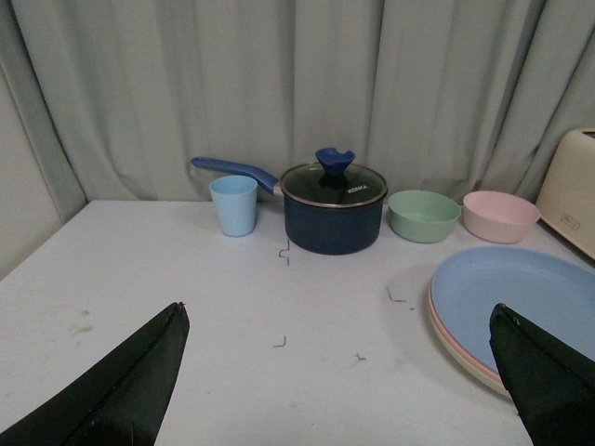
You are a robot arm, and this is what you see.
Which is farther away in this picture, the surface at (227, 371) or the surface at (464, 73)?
the surface at (464, 73)

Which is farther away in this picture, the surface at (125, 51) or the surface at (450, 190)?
the surface at (450, 190)

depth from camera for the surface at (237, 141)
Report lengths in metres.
~0.635 meters

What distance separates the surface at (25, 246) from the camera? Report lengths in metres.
~0.583 meters

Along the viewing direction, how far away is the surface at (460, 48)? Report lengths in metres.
~0.553 meters

